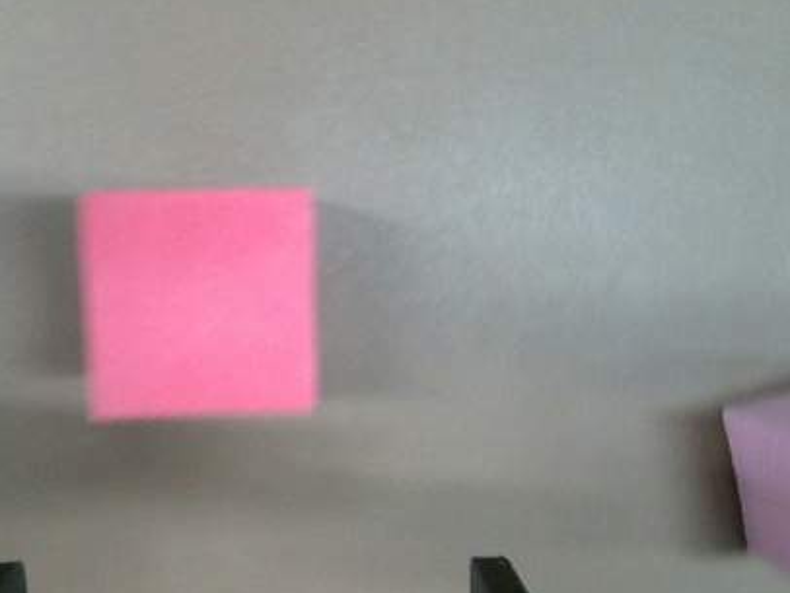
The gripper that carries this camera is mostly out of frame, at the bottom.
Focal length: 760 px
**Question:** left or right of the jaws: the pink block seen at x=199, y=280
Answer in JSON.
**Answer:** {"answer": "left"}

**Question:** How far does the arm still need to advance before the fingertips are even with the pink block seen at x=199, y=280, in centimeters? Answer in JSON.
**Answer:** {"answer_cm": 4.1}

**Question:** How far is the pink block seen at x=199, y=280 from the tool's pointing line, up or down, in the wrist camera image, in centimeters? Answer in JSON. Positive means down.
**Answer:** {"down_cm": -5.9}

